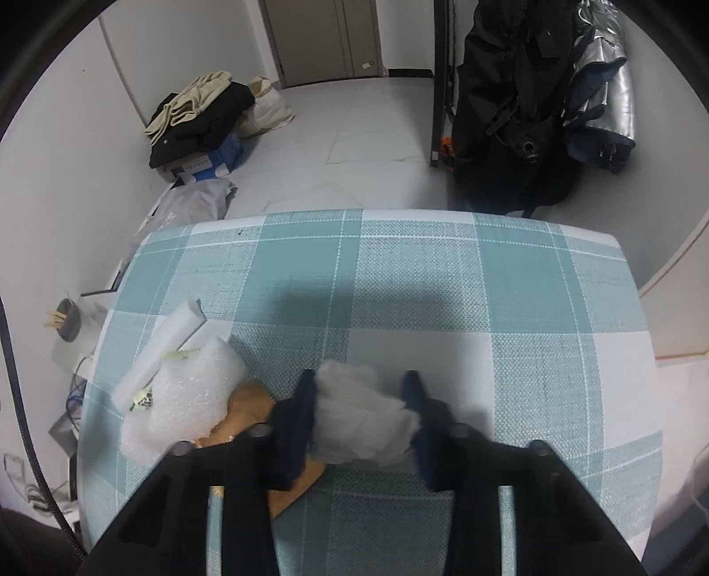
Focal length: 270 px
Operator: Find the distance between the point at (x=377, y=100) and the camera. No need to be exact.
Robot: 46 inches.
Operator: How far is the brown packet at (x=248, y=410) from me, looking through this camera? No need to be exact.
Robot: 4 inches.
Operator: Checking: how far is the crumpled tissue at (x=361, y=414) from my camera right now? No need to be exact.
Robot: 4 inches.
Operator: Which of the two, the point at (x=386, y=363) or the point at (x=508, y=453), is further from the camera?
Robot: The point at (x=386, y=363).
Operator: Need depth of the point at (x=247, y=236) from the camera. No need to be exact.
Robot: 7 inches.
